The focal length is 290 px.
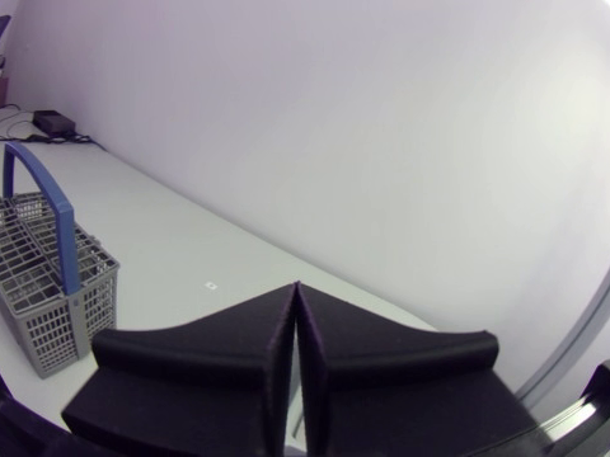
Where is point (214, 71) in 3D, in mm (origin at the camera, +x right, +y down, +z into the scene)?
(-242, -417, 662)

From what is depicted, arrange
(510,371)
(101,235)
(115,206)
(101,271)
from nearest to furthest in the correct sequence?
(101,271) → (101,235) → (115,206) → (510,371)

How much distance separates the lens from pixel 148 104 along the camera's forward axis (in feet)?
2.43

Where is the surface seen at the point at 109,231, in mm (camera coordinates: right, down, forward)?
(-396, 11, 492)

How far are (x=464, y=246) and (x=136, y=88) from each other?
1.06m

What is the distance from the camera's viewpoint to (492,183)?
57.8 cm

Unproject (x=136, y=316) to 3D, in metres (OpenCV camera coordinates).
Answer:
(-0.246, 0.133, 0.360)

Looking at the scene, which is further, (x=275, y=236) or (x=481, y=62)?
(x=275, y=236)

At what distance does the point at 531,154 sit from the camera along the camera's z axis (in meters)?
0.53

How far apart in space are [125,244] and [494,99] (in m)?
0.86

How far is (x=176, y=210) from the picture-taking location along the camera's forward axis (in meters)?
0.69

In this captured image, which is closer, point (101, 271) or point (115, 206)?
point (101, 271)

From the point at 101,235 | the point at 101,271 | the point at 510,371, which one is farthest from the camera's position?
the point at 510,371

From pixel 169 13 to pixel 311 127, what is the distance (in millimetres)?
608

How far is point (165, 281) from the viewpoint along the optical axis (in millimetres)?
458

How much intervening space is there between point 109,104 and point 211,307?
84.1 cm

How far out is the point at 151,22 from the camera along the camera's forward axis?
2.149ft

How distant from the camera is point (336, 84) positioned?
0.60 meters

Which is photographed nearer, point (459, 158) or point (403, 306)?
point (459, 158)

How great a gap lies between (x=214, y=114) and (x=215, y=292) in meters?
0.47

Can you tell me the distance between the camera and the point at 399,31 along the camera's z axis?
52.7 centimetres

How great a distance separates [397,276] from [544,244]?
429 mm

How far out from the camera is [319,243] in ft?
2.39
